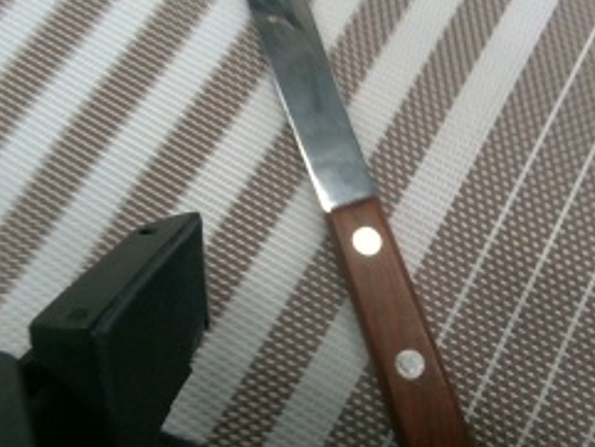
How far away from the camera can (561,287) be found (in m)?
0.12

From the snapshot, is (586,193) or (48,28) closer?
(586,193)

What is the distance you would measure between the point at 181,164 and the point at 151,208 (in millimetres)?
13

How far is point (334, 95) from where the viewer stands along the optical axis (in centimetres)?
13.1

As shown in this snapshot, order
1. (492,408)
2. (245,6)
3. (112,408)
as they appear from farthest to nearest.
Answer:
(245,6) → (492,408) → (112,408)

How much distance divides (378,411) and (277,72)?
0.274ft

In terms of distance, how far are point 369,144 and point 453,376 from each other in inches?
2.30

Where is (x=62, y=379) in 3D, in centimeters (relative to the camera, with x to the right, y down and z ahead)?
(-2.7, 1.8, 6.6)

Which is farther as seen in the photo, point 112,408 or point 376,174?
point 376,174

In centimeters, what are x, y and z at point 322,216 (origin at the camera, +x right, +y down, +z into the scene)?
(0.6, -0.2, 12.9)

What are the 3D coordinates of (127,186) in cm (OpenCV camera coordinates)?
(-4.0, -0.9, 13.5)

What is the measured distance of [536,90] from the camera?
13.1 centimetres

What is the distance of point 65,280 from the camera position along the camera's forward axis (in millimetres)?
132

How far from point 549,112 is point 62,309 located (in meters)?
0.12

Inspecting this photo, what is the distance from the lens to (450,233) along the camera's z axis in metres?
0.12

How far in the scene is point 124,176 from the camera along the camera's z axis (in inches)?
5.33

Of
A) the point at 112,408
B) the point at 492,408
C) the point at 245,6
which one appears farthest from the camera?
the point at 245,6

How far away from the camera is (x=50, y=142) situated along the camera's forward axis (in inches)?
5.48

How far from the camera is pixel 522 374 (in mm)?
117

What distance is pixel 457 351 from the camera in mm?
119

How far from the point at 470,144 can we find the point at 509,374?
0.182 ft

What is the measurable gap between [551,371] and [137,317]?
0.303 feet
